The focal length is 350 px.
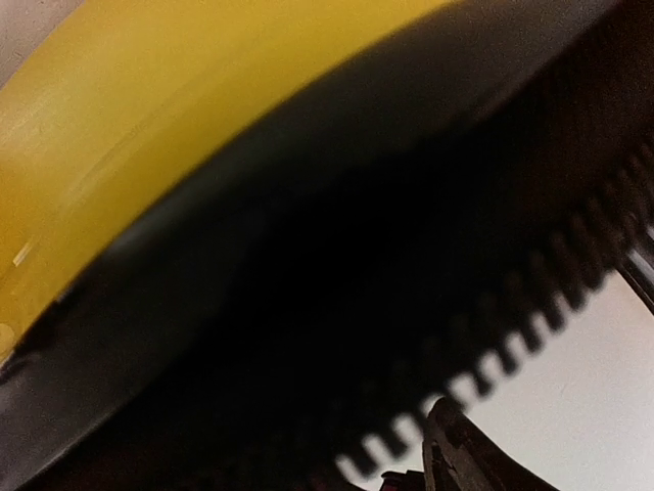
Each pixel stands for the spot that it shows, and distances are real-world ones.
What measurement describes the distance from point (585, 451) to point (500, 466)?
55.3 centimetres

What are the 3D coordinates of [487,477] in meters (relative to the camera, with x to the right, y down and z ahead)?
(0.035, 0.049, 0.055)

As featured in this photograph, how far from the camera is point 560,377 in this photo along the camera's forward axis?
0.403m

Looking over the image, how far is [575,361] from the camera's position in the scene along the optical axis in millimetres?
402

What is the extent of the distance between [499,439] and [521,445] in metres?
0.040

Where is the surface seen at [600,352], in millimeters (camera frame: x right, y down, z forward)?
(428, 170, 392)

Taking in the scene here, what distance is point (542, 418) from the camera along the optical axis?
1.300 feet

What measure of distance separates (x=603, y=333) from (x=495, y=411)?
209 millimetres

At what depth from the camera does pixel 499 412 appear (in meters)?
0.419

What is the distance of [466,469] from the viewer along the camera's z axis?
0.200 feet

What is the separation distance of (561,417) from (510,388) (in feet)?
0.345

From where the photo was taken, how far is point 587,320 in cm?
41.0

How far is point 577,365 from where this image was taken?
1.308 ft

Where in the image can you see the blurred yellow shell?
(133, 113)

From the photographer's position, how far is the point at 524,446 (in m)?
0.393
